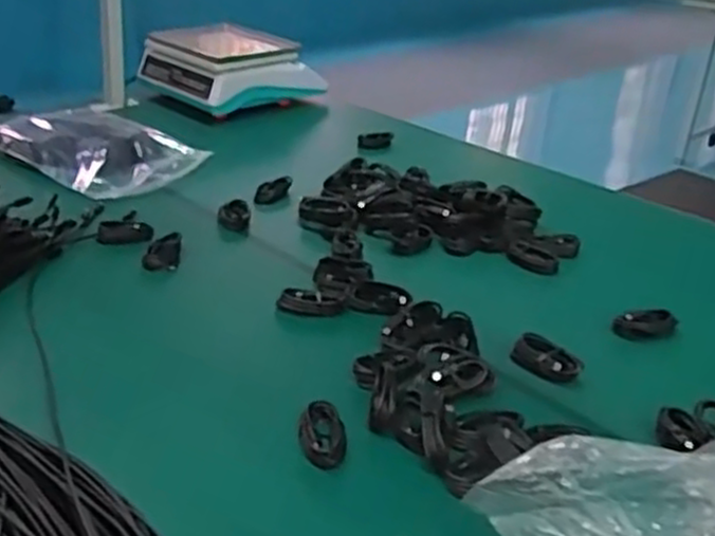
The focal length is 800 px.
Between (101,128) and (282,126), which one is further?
(282,126)

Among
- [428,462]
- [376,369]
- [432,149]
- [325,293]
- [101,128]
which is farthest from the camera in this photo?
[432,149]

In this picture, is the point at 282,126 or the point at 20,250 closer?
the point at 20,250

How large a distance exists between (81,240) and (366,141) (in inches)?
23.49

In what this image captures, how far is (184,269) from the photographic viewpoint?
99.7cm

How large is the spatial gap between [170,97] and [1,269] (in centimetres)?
78.2

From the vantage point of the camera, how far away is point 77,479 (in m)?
0.616

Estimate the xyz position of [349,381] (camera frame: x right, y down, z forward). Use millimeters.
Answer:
(-9, 117, 831)

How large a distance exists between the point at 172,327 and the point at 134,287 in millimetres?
98

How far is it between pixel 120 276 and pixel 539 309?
1.691 ft

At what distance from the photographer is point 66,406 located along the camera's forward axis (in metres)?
0.746

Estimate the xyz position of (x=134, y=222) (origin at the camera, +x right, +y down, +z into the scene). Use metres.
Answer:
(-0.305, -0.062, 1.072)

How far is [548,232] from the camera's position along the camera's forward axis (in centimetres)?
114.4

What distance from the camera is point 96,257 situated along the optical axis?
38.86 inches

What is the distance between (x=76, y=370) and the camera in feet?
2.608

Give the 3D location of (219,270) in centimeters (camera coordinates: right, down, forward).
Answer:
(-17.6, 0.3, 100.5)

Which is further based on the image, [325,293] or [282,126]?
[282,126]

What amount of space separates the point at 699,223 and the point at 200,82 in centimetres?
90.0

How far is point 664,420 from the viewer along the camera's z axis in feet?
2.553

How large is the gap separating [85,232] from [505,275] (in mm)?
556

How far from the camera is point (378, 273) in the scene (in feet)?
3.369

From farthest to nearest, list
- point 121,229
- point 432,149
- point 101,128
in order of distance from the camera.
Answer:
point 432,149
point 101,128
point 121,229

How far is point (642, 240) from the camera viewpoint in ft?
3.565
